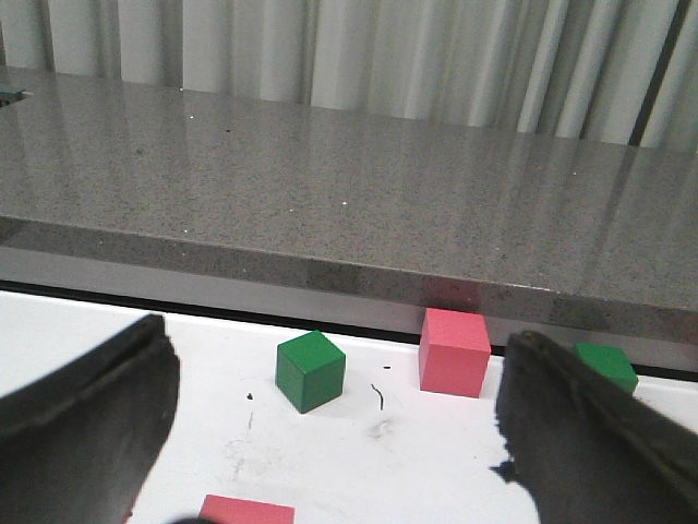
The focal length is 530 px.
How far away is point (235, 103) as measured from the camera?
1.088 metres

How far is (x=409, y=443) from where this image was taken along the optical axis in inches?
18.99

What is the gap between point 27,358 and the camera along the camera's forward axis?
1.744 ft

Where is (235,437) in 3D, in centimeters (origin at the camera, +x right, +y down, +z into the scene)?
(-10.0, 17.4, 46.9)

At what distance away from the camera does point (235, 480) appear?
432mm

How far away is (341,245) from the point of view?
603mm

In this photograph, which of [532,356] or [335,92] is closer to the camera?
[532,356]

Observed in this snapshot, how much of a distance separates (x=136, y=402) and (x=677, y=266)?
69.2 cm

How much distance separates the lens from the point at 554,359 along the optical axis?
0.094 meters

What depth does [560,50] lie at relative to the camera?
3.478ft

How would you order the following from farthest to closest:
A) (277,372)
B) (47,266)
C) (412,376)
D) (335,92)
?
(335,92) > (47,266) > (412,376) > (277,372)

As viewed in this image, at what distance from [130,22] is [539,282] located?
3.166 ft

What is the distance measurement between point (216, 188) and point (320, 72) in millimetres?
493

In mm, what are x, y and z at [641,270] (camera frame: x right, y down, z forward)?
(337, 37, 623)

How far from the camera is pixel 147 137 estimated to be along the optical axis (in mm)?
852

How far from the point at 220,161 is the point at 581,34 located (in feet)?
2.419

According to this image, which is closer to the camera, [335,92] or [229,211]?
[229,211]

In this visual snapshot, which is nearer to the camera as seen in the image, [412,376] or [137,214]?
[412,376]

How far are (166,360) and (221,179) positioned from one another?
65.4 cm

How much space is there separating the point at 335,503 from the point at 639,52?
98.8 centimetres

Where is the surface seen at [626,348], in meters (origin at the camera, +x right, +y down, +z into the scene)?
(0.297, 0.119, 0.579)

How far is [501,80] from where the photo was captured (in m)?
1.082

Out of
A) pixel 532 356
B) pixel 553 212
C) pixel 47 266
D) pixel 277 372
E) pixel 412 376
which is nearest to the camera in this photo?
pixel 532 356
